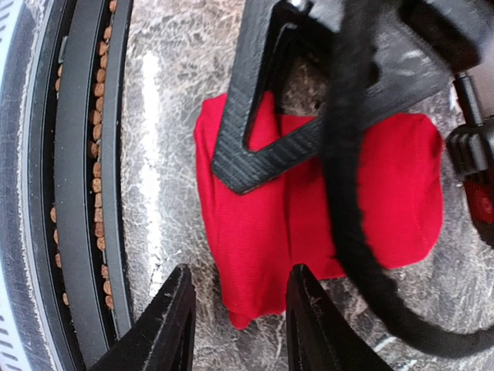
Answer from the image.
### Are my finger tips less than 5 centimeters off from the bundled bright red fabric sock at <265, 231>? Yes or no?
Yes.

